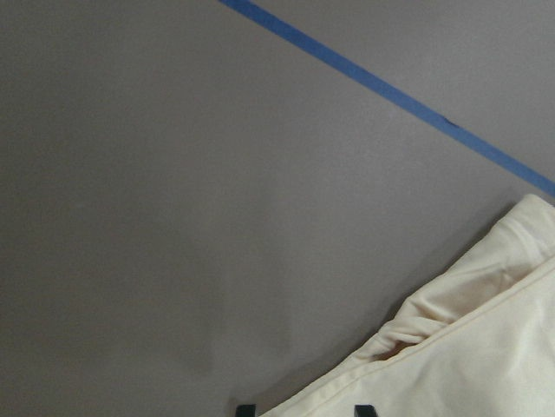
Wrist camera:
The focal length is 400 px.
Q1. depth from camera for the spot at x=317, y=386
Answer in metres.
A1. around 0.195 metres

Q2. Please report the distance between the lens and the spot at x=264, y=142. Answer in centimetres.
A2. around 21.2 centimetres

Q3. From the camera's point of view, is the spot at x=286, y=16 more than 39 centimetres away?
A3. no

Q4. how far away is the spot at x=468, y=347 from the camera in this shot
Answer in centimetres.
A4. around 21.0 centimetres

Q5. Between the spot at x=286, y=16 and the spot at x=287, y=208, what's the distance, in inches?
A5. around 4.2 inches

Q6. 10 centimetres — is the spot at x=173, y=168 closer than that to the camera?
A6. no

